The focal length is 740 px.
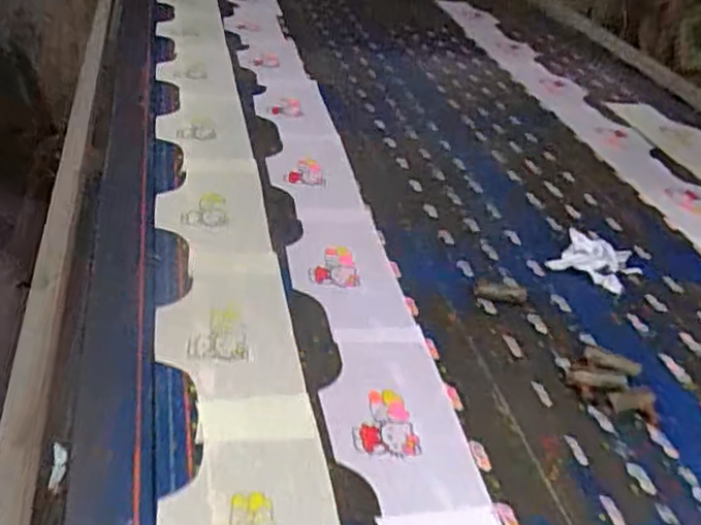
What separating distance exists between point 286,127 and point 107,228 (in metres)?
0.369

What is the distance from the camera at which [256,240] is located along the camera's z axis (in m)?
1.012

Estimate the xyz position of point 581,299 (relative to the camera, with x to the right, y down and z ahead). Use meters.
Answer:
(0.297, 0.047, 0.977)

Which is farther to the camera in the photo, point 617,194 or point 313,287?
point 617,194

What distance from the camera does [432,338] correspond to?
0.857 metres

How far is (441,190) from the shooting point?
1.221 meters

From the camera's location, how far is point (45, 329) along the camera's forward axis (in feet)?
2.776

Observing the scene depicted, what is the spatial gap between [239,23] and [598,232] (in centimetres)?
110.9

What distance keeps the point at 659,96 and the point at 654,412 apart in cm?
137.6

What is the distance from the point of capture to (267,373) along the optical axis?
78.0 centimetres

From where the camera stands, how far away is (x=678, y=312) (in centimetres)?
100.2

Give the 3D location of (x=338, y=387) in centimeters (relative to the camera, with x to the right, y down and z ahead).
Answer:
(-1.4, 13.1, 77.9)

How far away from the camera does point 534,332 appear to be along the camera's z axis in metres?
0.901

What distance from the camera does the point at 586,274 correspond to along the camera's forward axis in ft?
3.365

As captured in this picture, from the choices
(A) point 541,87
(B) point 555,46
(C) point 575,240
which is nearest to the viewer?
(C) point 575,240

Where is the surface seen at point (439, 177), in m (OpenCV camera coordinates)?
(0.146, -0.140, 1.228)

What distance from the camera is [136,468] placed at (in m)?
0.672

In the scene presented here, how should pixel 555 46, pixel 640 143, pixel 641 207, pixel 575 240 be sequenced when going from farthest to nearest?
1. pixel 555 46
2. pixel 640 143
3. pixel 641 207
4. pixel 575 240

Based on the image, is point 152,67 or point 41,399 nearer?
point 41,399

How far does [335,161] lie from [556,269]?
0.400 m

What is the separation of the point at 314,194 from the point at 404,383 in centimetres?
42.6

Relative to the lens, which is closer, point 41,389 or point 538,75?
point 41,389

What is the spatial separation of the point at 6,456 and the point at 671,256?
0.921m
